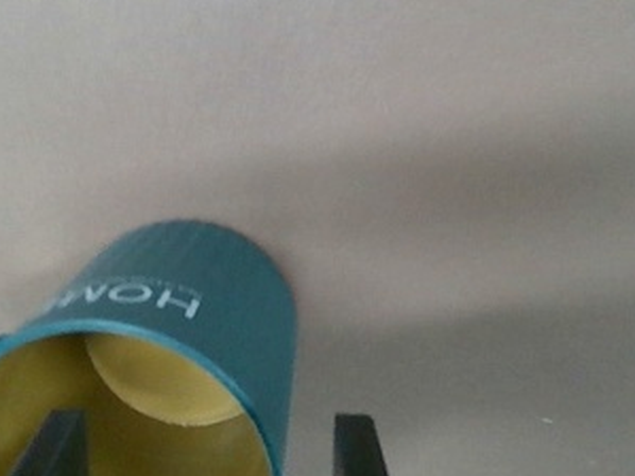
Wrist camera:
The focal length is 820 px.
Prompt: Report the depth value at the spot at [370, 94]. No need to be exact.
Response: 0.26m.

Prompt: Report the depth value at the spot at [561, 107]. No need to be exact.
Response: 0.26m.

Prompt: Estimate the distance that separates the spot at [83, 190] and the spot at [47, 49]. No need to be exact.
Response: 0.05m.

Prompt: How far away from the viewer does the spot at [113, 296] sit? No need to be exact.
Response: 0.20m.

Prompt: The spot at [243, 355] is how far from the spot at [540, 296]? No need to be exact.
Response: 0.12m.

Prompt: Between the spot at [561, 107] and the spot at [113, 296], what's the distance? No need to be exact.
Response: 0.15m.

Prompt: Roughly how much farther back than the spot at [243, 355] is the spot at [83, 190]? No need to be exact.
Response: 0.08m.

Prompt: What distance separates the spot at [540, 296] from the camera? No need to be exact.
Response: 0.27m.

